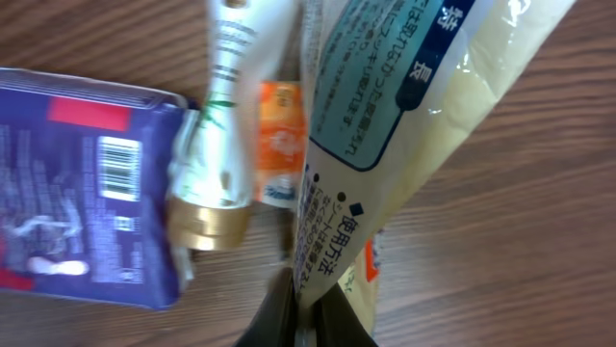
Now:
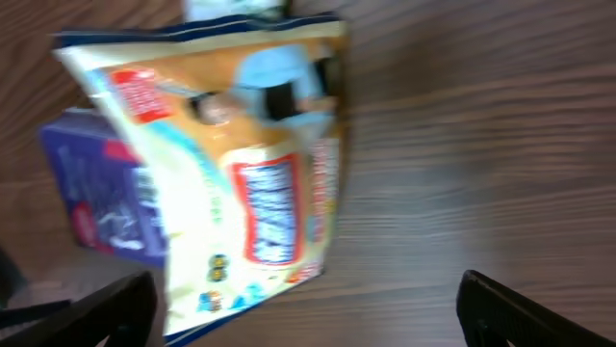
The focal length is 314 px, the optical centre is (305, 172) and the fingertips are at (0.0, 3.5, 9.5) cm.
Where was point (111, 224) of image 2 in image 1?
[38, 233]
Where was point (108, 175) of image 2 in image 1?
[51, 152]
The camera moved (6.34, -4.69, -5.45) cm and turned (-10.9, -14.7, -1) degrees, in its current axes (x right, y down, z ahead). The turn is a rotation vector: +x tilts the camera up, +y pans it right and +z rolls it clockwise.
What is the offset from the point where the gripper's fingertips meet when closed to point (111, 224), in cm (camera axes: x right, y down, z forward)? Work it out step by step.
Match in image 1: (38, 233)
Lens distortion: small
With the camera's turn undone = (38, 233) rotated by (10.9, 14.7, 1) degrees = (156, 164)
Shift in y = 164 - 224 = -60 px
Pixels from centre = 164 - 172 = -8 px
Depth = (focal length * move down - pixels from centre * move ahead) / shift = (314 * (-4.69) - (-8) * (-5.45)) / (-60) = (-1472.66 - 43.6) / (-60) = -1516.26 / (-60) = 25.3 cm
Right of the camera ≈ -15.9 cm
Down from the camera ≈ 4.2 cm
Offset = (right, down, depth) - fingertips = (-15.9, 4.2, 25.3) - (0.0, 3.5, 9.5) = (-15.9, 0.7, 15.8) cm
Between the fingers? no
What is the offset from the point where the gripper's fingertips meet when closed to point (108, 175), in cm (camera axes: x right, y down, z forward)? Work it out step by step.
Match in image 1: (51, 152)
Lens distortion: small
With the camera's turn undone = (51, 152) rotated by (10.9, 14.7, 1) degrees = (159, 95)
Shift in y = 95 - 175 = -80 px
Pixels from centre = 95 - 172 = -77 px
Depth = (focal length * move down - pixels from centre * move ahead) / shift = (314 * (-4.69) - (-77) * (-5.45)) / (-80) = (-1472.66 - 419.65) / (-80) = -1892.31 / (-80) = 23.7 cm
Right of the camera ≈ -15.1 cm
Down from the camera ≈ 0.3 cm
Offset = (right, down, depth) - fingertips = (-15.1, 0.3, 23.7) - (0.0, 3.5, 9.5) = (-15.1, -3.2, 14.2) cm
Between the fingers? no
